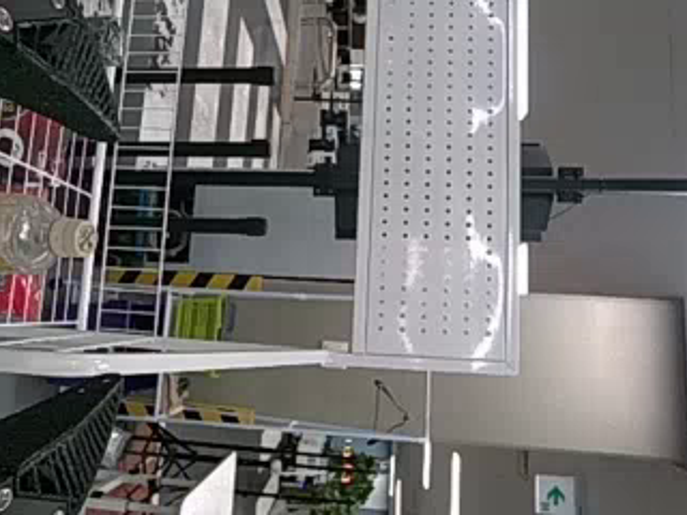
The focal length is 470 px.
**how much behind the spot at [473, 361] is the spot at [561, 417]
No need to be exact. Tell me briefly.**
1.6 metres farther.

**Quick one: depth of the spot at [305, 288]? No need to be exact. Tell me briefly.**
2.2 metres from the camera.

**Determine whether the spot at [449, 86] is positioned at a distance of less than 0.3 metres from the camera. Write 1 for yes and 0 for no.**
0

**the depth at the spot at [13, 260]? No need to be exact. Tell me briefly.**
The spot at [13, 260] sits about 0.3 metres away.

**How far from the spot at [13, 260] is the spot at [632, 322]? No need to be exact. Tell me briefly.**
2.4 metres or so.

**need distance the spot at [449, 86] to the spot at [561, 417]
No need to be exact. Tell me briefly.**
1.9 metres

